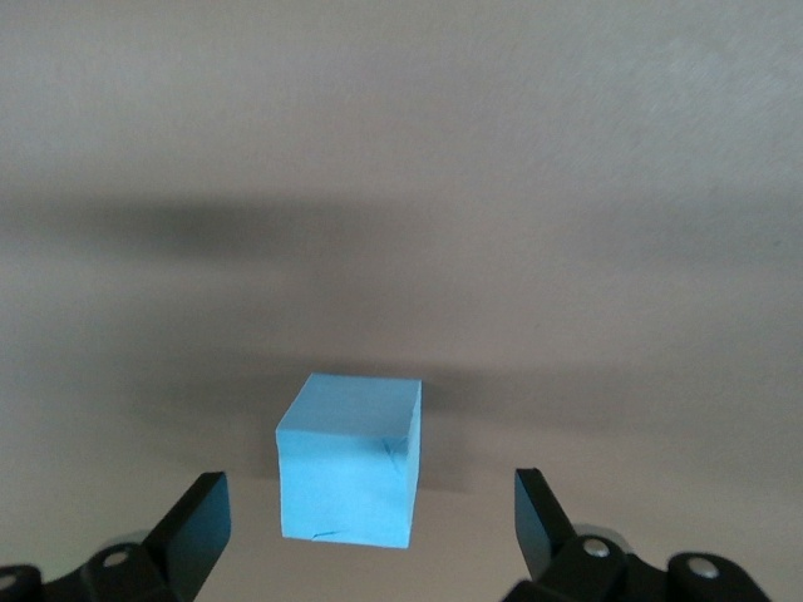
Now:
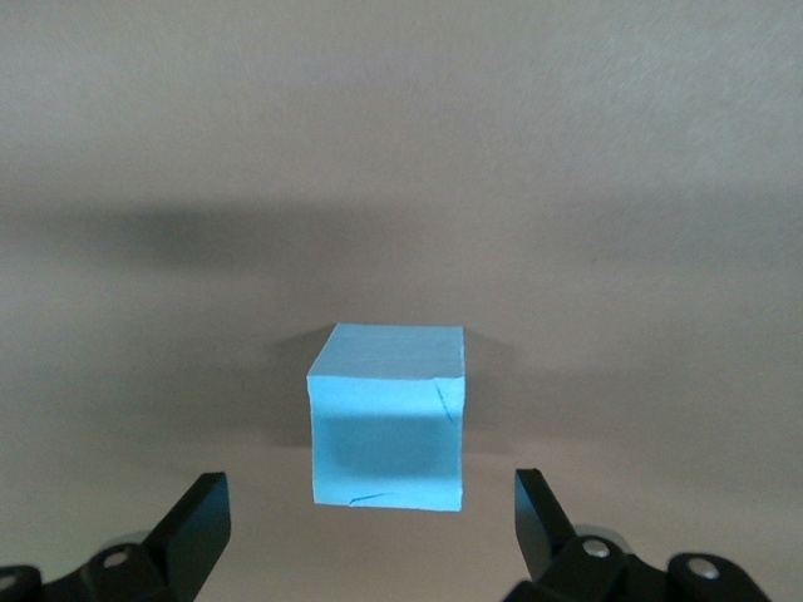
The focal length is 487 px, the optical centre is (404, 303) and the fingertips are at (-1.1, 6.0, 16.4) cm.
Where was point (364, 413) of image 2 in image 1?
[324, 462]
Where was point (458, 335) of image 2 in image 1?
[416, 389]
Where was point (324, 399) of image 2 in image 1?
[290, 450]
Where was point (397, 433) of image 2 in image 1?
[352, 480]
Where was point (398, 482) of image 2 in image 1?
[353, 521]
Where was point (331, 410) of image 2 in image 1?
[296, 459]
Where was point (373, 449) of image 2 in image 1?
[331, 493]
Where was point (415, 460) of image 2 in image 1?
[368, 504]
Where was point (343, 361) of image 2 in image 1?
[308, 416]
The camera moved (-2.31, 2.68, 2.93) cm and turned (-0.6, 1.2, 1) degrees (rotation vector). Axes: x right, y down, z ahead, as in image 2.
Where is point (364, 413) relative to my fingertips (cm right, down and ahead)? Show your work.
Same point in image 1: (324, 462)
Lens distortion: small
Without the rotation = (324, 462) rotated by (0.6, -1.2, -1) degrees = (317, 458)
Disparity in x = 317 - 364 = -47 px
Pixels from centre = 317 - 404 = -87 px
Depth = (focal length * move right - pixels from centre * move ahead) / disparity = (487 * (-2.31) - (-87) * 2.93) / (-47) = (-1124.97 - (-254.91)) / (-47) = -870.06 / (-47) = 18.5 cm
Right of the camera = (x - centre x) * depth / focal length = (364 - 404) * 18.5 / 487 = -1.5 cm
Down from the camera = (y - centre y) * depth / focal length = (413 - 303) * 18.5 / 487 = 4.2 cm
From the fingertips = (right, down, depth) - fingertips = (-1.5, 4.2, 18.5) - (-1.1, 6.0, 16.4) = (-0.4, -1.8, 2.1) cm
Between the fingers? no
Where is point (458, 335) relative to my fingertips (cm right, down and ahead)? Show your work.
Same point in image 1: (416, 389)
Lens distortion: small
Without the rotation = (416, 389) rotated by (0.6, -1.2, -1) degrees = (407, 384)
Disparity in x = 407 - 458 = -51 px
Pixels from centre = 407 - 404 = 3 px
Depth = (focal length * move right - pixels from centre * move ahead) / disparity = (487 * (-2.31) - 3 * 2.93) / (-51) = (-1124.97 - 8.79) / (-51) = -1133.76 / (-51) = 22.2 cm
Right of the camera = (x - centre x) * depth / focal length = (458 - 404) * 22.2 / 487 = 2.5 cm
Down from the camera = (y - centre y) * depth / focal length = (335 - 303) * 22.2 / 487 = 1.5 cm
From the fingertips = (right, down, depth) - fingertips = (2.5, 1.5, 22.2) - (-1.1, 6.0, 16.4) = (3.6, -4.5, 5.8) cm
Between the fingers? no
